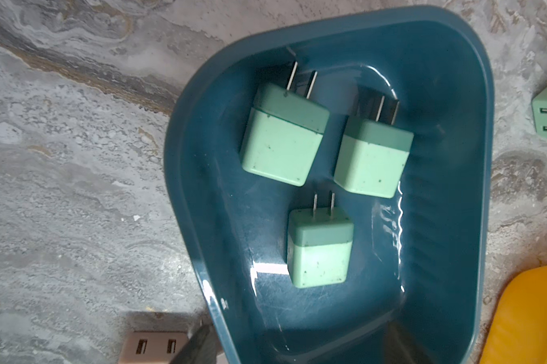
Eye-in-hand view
Along the image's vertical axis, the blue tray seen at x=302, y=339 is displaced from the green plug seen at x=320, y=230 in this direction: down.
Direction to move the gripper sideways, toward the green plug: right.
